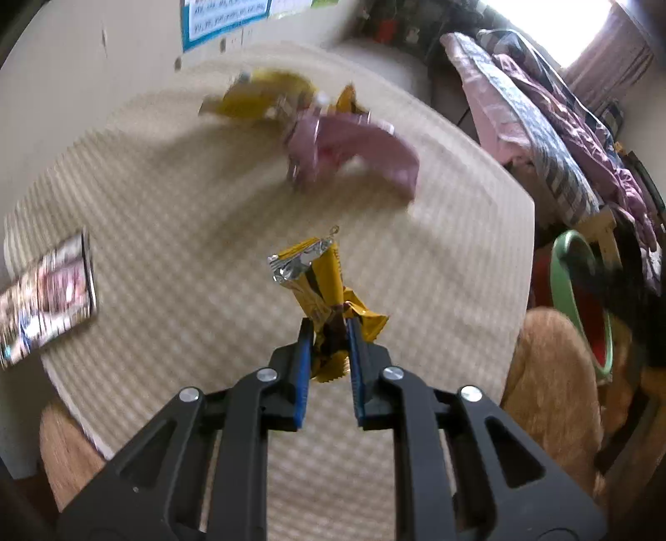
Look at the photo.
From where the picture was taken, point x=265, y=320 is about 15.8 cm away.
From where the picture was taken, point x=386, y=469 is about 13.4 cm away.
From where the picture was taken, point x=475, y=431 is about 4.9 cm away.
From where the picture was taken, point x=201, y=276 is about 15.7 cm away.
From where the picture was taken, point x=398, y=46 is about 164.2 cm away.
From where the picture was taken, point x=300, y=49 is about 32.1 cm away.
